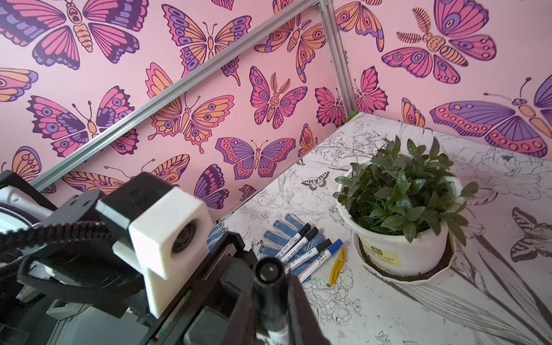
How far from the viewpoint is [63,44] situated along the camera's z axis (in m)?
0.460

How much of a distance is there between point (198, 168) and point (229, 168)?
103 mm

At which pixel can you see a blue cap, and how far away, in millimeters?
(335, 247), 439 millimeters

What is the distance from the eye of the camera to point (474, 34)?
1.290 ft

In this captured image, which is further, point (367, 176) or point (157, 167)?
point (157, 167)

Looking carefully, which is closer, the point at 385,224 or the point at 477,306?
the point at 385,224

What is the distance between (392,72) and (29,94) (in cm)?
91.7

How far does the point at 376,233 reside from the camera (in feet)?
0.971

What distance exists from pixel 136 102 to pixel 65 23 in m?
0.193

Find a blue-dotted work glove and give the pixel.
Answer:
(289, 221)

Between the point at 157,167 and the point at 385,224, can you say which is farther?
the point at 157,167

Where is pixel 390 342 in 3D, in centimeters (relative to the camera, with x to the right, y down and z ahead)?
(17.2, 24.0, 31.7)

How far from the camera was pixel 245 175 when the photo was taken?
0.765m

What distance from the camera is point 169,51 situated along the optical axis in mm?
539

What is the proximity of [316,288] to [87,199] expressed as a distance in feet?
1.309

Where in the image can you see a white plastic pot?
(401, 250)

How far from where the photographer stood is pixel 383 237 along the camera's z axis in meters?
0.281

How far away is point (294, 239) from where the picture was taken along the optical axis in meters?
0.501

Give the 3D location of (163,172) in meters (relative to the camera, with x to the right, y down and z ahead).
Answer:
(-0.358, -0.002, 0.647)

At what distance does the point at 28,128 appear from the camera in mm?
487

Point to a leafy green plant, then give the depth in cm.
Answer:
(398, 189), 26.2 cm
